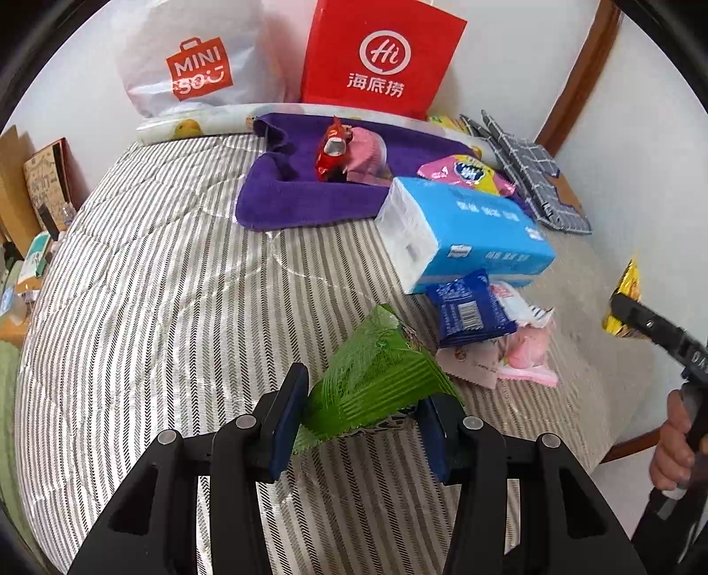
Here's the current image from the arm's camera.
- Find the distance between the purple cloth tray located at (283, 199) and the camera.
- 20.2cm
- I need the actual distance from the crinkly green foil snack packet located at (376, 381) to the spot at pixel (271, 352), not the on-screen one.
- 9.3cm
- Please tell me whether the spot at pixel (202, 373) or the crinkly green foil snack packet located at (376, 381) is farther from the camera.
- the spot at pixel (202, 373)
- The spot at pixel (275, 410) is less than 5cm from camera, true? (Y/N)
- N
